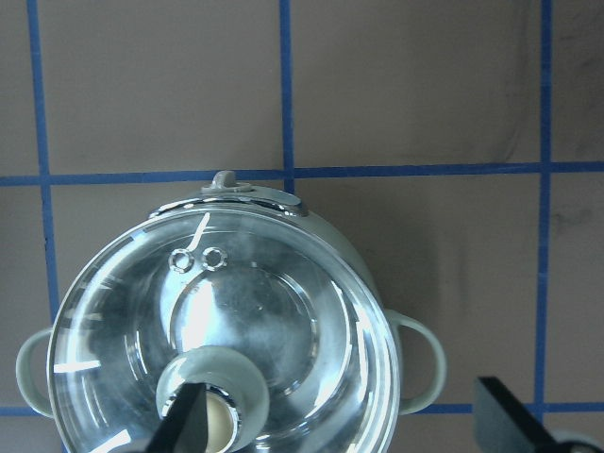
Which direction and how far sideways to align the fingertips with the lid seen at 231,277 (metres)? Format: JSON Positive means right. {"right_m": -0.076}
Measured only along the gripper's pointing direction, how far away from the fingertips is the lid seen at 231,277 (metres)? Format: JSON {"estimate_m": 0.221}
